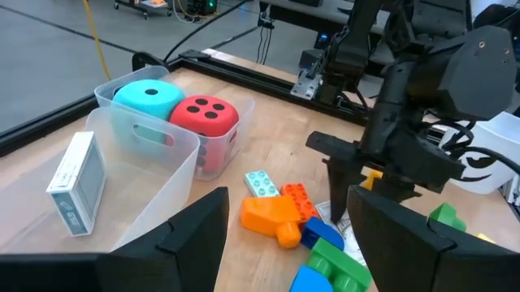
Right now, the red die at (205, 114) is 25.4 centimeters from the gripper tips.
